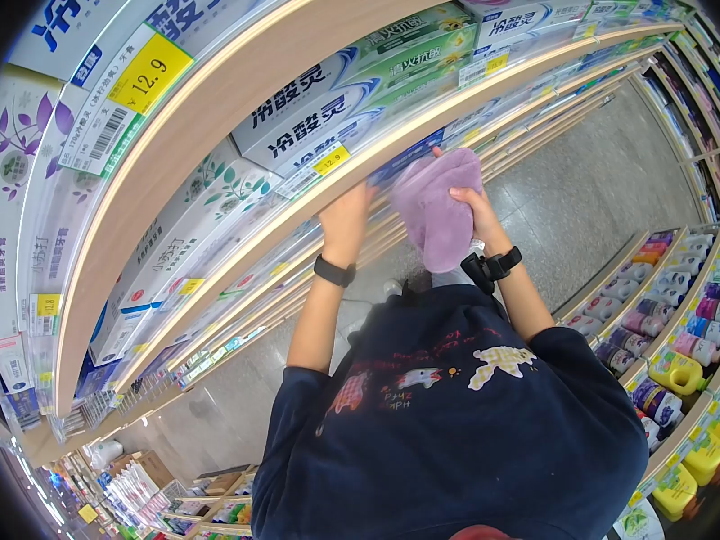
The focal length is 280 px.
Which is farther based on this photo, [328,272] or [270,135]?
[328,272]

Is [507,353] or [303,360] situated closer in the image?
[507,353]

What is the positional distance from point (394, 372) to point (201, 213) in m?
0.25

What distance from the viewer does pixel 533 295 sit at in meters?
0.35

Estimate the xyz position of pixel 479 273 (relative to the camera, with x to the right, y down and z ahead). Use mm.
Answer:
(190, 6, 411)

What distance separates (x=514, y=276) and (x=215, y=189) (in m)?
0.39

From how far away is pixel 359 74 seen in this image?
0.17 meters

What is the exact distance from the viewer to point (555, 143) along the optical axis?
1275 millimetres

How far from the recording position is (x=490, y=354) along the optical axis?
0.797 feet

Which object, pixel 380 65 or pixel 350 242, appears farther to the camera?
pixel 350 242

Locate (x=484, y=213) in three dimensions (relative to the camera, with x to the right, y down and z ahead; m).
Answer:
(0.166, -0.076, 0.339)

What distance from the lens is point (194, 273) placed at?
0.30m

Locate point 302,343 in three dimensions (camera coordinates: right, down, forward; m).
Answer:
(-0.084, 0.107, 0.386)

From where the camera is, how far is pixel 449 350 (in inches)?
11.29

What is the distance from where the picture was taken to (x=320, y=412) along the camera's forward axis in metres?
0.29

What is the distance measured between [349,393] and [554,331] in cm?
29.7

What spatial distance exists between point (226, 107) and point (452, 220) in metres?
0.29

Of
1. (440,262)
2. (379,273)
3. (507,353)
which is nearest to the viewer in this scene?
(507,353)

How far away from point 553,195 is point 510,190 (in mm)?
340

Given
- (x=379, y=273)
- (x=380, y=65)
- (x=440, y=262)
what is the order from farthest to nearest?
(x=379, y=273)
(x=440, y=262)
(x=380, y=65)

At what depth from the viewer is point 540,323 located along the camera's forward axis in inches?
13.48

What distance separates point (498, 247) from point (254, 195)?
1.072 feet

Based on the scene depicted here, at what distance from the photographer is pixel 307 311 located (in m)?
0.39
